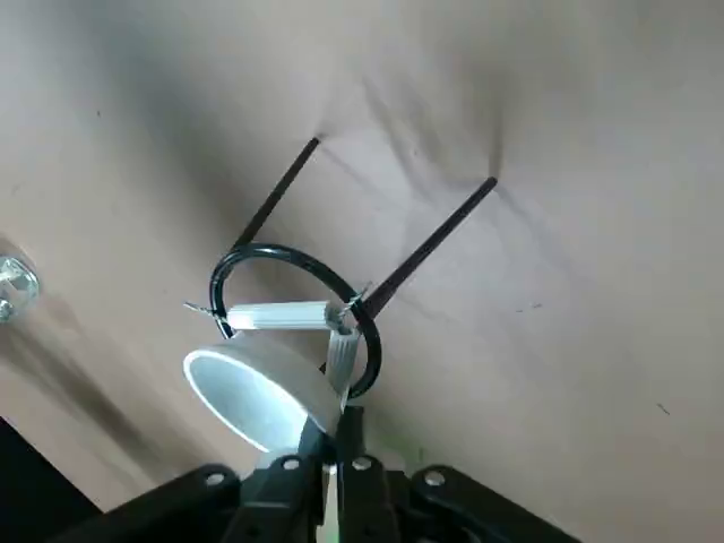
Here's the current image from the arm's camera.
Question: Estimate depth: the point at (440, 16). [inches] Answer in a sentence.
Answer: Looking through the camera, the point at (440, 16) is about 8.2 inches away.

Question: What's the distance between the point at (684, 72) and the point at (123, 210)? [inches] Answer in a sentence.
Answer: The real-world distance between the point at (684, 72) and the point at (123, 210) is approximately 16.0 inches.

Question: Figure out whether the point at (40, 137) or the point at (441, 351) is nearer the camera. Answer in a sentence.
Answer: Of the point at (441, 351) and the point at (40, 137), the one in front from the camera's view is the point at (441, 351).

Question: Compared with the point at (684, 72), is the point at (123, 210) closer to the camera? Answer yes or no.
Answer: No.

Question: The point at (611, 149) — depth? [inches] Answer in a sentence.
Answer: The estimated depth of the point at (611, 149) from the camera is 8.2 inches.

Question: The point at (690, 59) is how far from the camera? [inches] Answer in a sentence.
Answer: The distance between the lens and the point at (690, 59) is 7.1 inches.

Question: Any idea how far the point at (440, 16) is from the point at (40, 137)? [inches] Answer in a sentence.
Answer: The segment joining the point at (440, 16) and the point at (40, 137) has a length of 14.3 inches.

